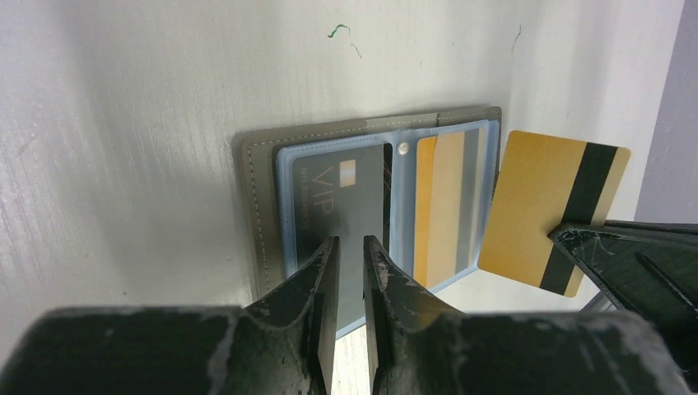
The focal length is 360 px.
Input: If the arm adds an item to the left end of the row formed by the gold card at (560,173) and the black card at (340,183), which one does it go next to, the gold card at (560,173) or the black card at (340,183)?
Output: the black card
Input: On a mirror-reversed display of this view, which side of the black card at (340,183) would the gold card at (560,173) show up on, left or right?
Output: left
